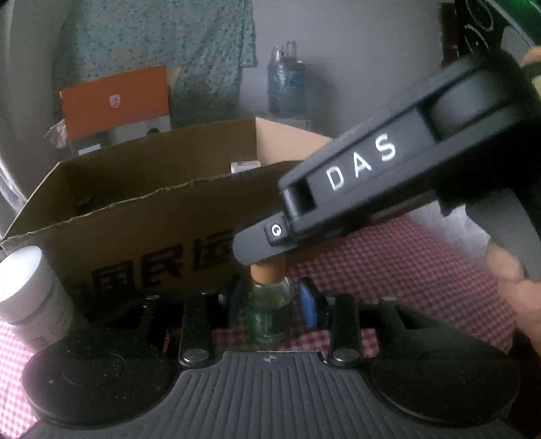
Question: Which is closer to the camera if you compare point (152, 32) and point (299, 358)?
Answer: Point (299, 358).

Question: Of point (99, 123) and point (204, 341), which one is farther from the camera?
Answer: Point (99, 123).

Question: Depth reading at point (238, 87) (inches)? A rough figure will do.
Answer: 58 inches.

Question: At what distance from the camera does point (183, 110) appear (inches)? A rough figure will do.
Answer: 55 inches.

